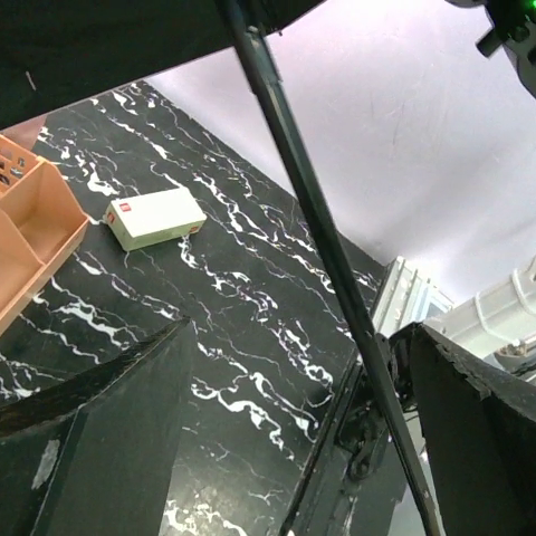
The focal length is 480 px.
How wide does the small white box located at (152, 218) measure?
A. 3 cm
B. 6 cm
B
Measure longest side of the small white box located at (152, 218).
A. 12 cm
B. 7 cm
A
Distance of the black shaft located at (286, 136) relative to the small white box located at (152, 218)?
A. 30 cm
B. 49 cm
B
